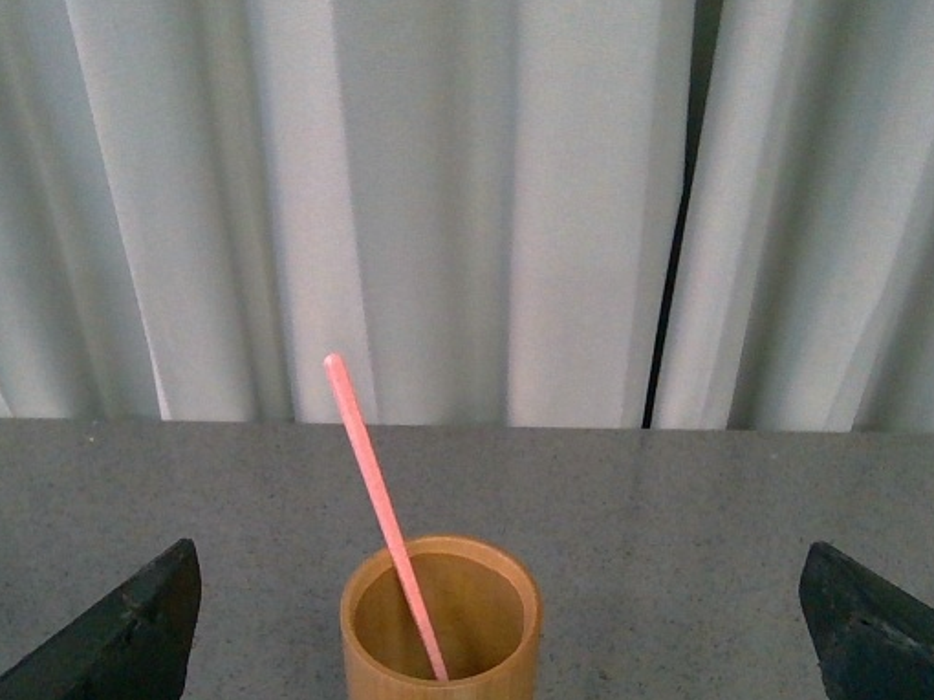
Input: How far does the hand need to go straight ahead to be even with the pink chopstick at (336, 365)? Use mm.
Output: Roughly 189 millimetres ahead of the tips.
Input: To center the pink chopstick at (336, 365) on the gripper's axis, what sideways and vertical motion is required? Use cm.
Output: It's 4.6 centimetres to the left and 6.8 centimetres down.
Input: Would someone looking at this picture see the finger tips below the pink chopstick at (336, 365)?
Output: Yes.
